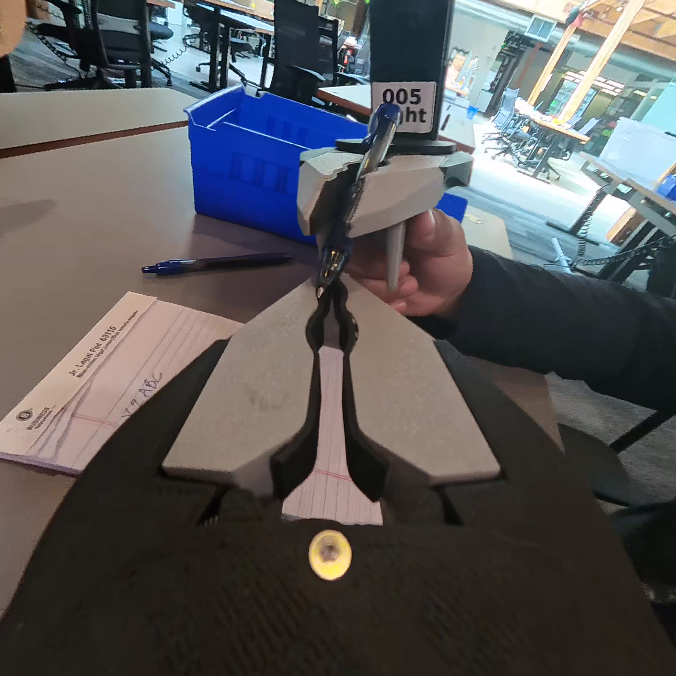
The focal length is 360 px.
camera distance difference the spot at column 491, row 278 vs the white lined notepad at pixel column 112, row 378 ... 8 centimeters
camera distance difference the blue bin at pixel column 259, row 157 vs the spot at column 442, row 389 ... 24 centimeters
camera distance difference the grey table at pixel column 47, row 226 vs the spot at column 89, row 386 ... 9 centimeters
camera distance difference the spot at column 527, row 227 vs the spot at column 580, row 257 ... 47 centimeters
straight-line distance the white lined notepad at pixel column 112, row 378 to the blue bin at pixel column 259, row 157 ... 23 centimeters
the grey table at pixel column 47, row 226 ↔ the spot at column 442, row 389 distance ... 36 centimeters
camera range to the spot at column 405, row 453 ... 7 centimeters
